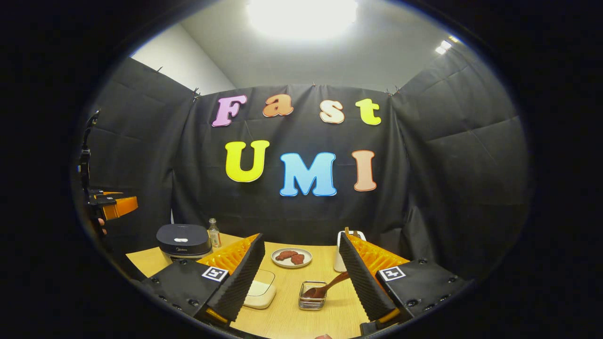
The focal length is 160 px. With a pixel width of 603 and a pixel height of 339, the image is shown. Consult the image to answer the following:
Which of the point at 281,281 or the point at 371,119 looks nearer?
the point at 281,281

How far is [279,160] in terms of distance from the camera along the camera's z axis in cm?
99.5

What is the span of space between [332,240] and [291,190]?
1.550ft

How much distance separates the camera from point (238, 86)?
2606mm

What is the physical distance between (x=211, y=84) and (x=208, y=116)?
62.46 inches

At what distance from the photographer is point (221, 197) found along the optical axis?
95.4cm

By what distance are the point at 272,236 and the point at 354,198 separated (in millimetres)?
616

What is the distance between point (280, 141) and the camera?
40.08 inches

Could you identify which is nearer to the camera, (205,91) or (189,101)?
(189,101)

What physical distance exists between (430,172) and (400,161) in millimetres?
271

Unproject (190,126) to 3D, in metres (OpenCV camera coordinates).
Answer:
(-1.026, -0.482, 1.033)

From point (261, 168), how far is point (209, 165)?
42.8 centimetres

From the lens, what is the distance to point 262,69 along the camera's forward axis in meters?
2.05

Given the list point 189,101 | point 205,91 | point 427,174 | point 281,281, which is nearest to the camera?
point 281,281

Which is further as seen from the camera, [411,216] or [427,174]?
[411,216]

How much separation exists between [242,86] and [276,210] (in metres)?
3.18

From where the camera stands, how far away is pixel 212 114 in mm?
1064

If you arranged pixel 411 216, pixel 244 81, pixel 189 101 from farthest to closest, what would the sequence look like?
1. pixel 244 81
2. pixel 189 101
3. pixel 411 216

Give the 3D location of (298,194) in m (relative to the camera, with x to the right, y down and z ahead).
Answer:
(-0.027, 0.156, 0.956)

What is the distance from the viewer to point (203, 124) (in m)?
1.05

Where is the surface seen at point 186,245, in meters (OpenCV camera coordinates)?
(-0.365, 0.257, 0.310)

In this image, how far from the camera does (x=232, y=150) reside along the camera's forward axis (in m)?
1.00

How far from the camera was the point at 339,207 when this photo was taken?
0.93m
